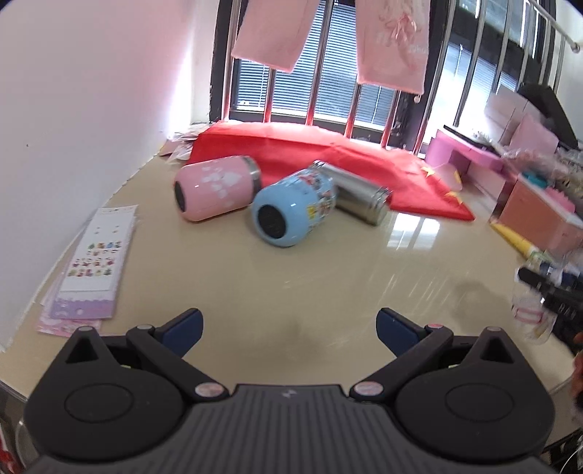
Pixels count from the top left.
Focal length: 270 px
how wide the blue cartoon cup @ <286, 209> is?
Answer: 74 mm
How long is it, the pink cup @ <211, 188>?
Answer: 126 mm
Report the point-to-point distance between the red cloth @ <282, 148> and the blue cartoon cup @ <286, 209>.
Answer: 309 mm
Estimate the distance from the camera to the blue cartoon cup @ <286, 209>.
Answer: 315 mm
